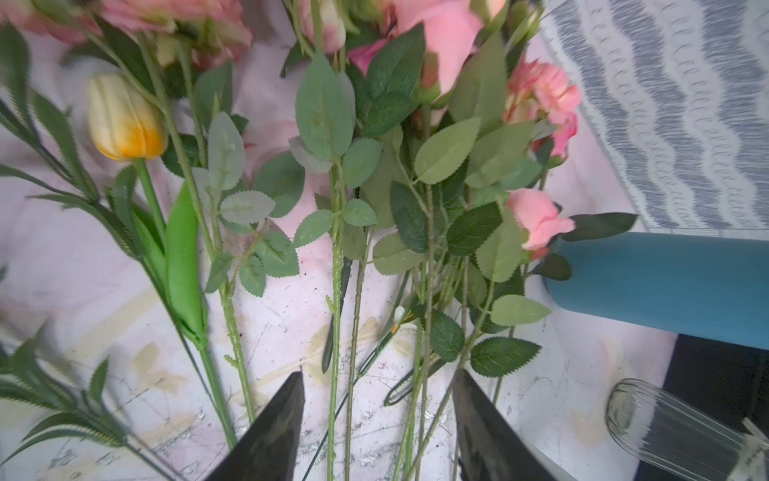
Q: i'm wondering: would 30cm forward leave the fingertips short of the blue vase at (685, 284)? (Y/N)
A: N
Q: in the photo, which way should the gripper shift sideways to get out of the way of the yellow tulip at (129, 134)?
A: right
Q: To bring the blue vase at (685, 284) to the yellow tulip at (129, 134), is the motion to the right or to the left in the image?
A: left
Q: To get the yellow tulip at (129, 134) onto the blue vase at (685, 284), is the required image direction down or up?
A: down
